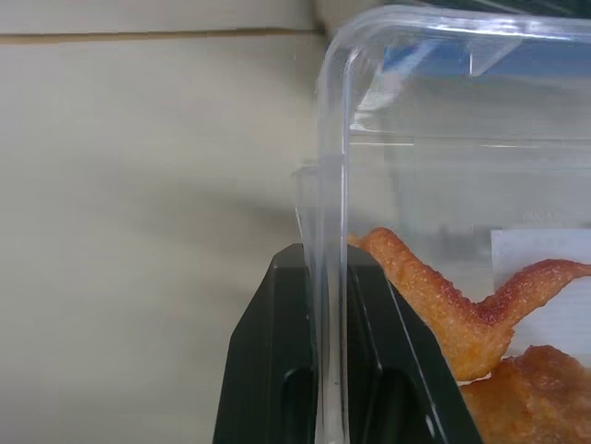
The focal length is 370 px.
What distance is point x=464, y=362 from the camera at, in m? 0.107 m
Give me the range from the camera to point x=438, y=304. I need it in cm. 10.7 cm
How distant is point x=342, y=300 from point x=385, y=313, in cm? 1.1 cm
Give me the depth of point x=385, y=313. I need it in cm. 6.8 cm
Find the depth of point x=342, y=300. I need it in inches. 3.0 in
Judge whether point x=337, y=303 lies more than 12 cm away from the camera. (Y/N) N
